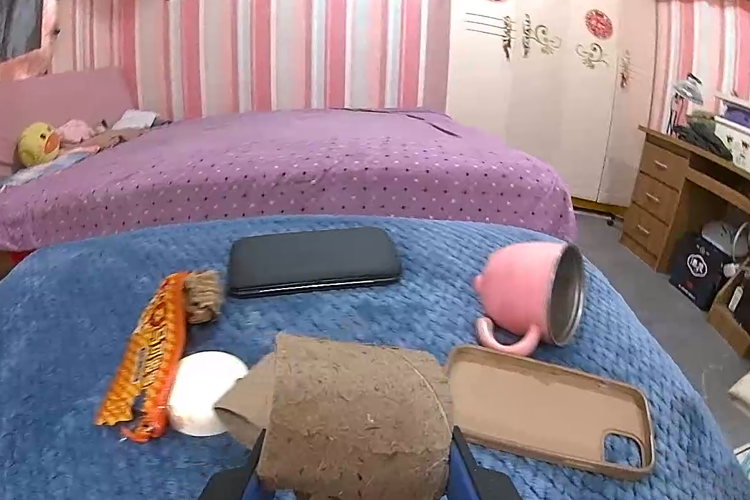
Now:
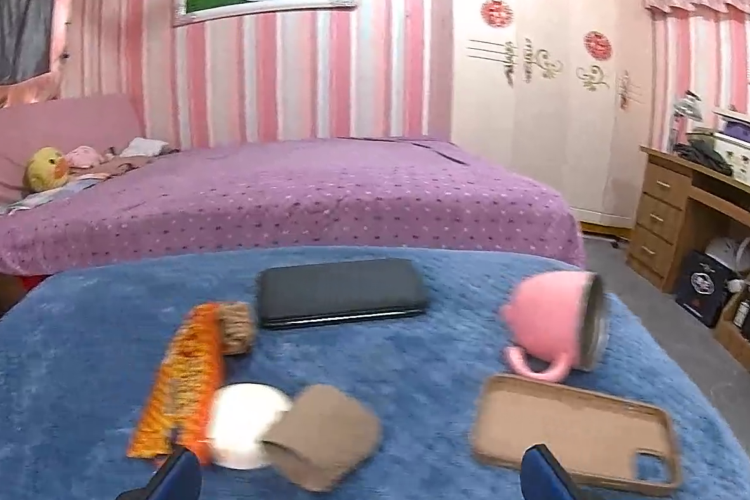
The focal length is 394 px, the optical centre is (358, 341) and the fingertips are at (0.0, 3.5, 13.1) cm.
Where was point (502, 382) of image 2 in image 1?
[467, 353]
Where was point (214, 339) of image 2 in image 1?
[179, 307]
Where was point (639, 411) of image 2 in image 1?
[613, 390]
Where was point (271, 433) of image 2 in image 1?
[225, 400]
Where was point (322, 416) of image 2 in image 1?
[276, 384]
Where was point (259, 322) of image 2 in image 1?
[228, 291]
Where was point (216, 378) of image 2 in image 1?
[180, 346]
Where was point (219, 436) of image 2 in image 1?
[177, 403]
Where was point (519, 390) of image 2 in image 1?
[485, 362]
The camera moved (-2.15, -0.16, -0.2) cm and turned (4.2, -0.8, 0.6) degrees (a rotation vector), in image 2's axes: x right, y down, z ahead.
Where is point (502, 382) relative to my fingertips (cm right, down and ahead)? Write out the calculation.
Match in image 1: (467, 353)
Lens distortion: too large to triangulate
Depth ≈ 26.5 cm
Right of the camera ≈ 10.3 cm
Down from the camera ≈ 2.9 cm
Offset = (right, down, depth) − fingertips = (10.3, 2.9, 26.5) − (0.0, 3.5, 13.1) = (10.3, -0.6, 13.4) cm
Would the fingertips close on that exact spot? no
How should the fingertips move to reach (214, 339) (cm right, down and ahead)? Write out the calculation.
Match in image 1: (179, 307)
Lens distortion: too large to triangulate
Depth ≈ 26.4 cm
Right of the camera ≈ -10.2 cm
Down from the camera ≈ -0.2 cm
Offset = (right, down, depth) − fingertips = (-10.2, -0.2, 26.4) − (0.0, 3.5, 13.1) = (-10.2, -3.7, 13.3) cm
Would the fingertips close on that exact spot? no
